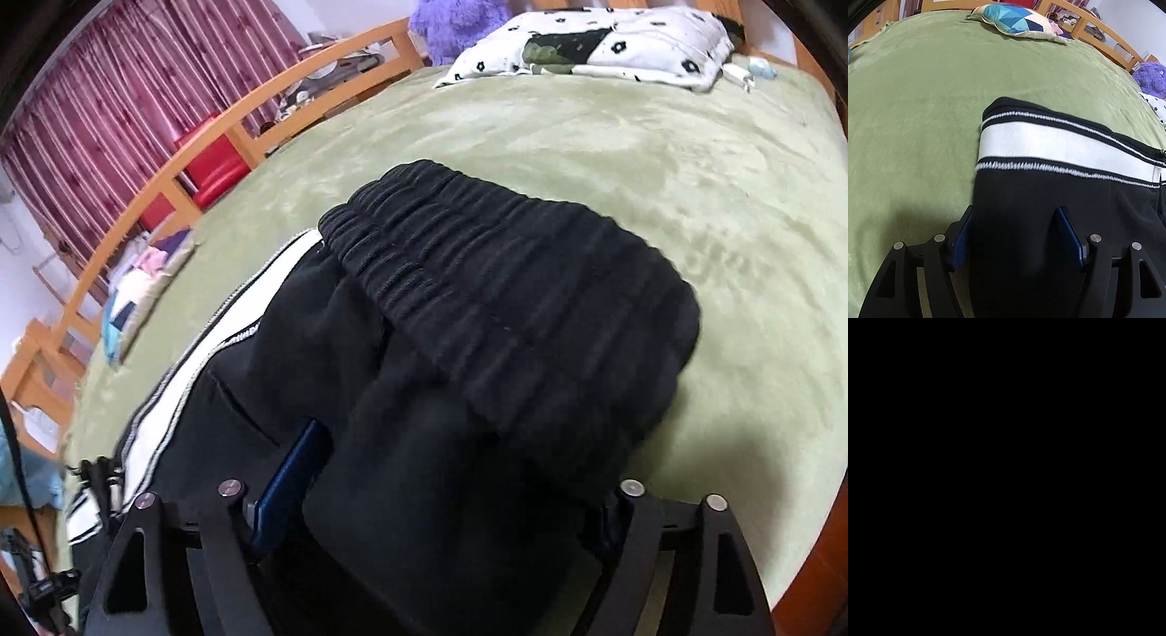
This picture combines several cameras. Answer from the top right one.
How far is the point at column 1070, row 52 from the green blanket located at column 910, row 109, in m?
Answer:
0.577 m
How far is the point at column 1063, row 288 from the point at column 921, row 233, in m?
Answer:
0.114 m
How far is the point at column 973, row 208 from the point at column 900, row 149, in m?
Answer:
0.087 m
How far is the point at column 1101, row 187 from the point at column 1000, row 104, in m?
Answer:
0.136 m
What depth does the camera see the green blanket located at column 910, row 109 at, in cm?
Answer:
13.8 cm
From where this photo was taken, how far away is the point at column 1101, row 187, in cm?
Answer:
13.7 cm
